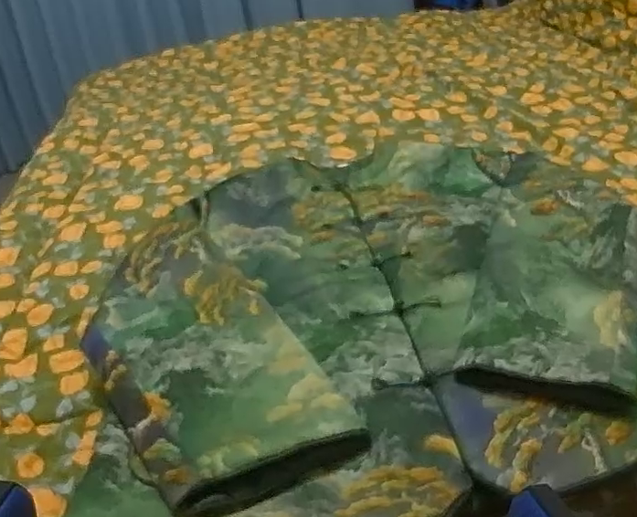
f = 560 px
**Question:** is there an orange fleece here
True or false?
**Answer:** False.

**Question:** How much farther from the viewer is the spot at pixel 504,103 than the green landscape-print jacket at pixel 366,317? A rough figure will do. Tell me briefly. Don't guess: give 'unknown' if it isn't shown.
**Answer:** Just about 58 cm.

